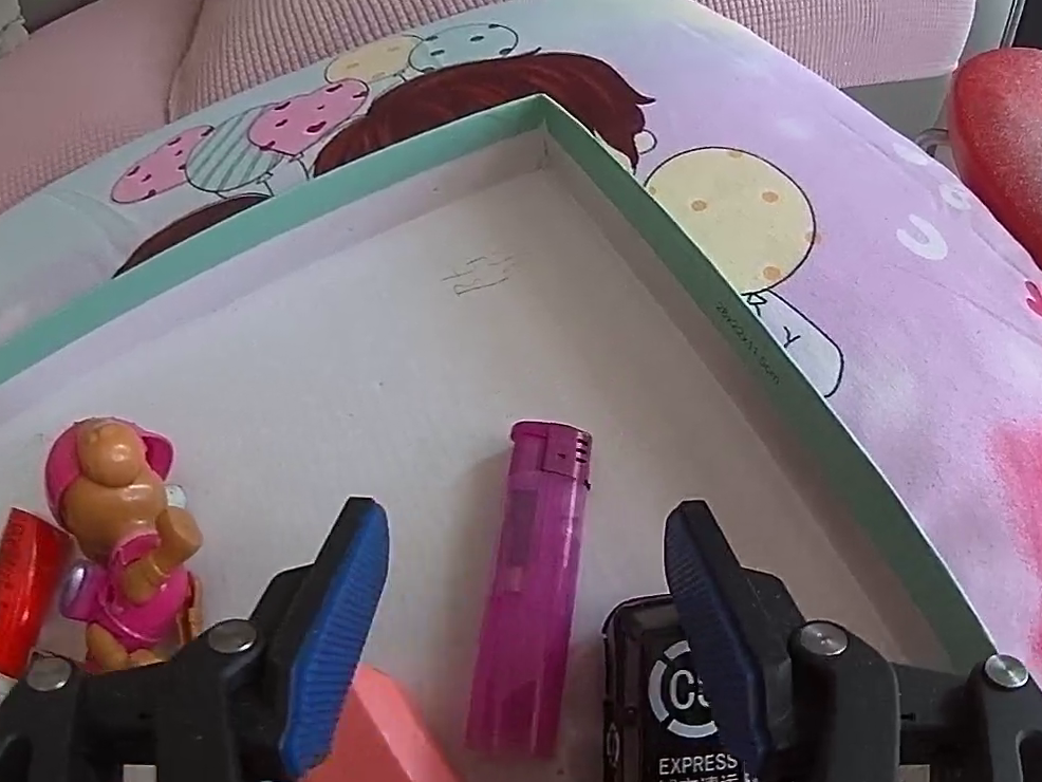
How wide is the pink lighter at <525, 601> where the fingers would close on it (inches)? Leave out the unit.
0.8
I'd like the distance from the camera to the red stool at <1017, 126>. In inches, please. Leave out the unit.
9.5
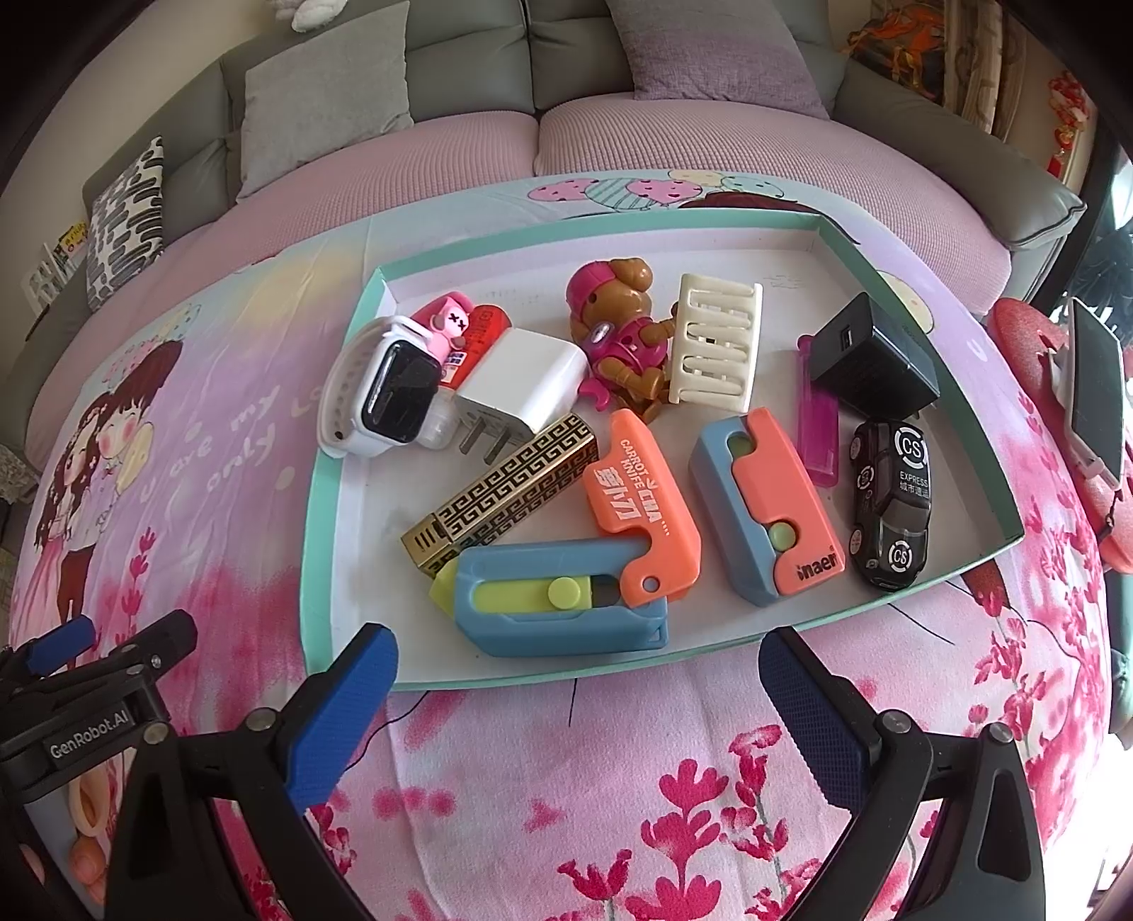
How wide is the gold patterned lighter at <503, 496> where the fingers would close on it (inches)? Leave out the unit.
0.8
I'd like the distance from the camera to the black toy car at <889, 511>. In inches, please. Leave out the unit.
5.2
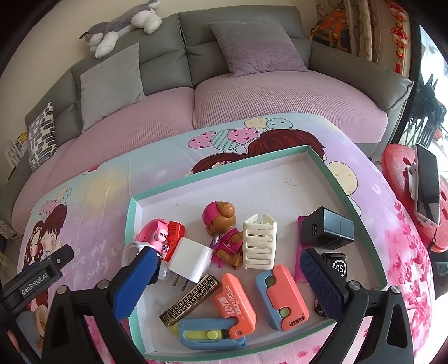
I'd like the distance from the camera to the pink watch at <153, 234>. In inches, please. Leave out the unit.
7.3
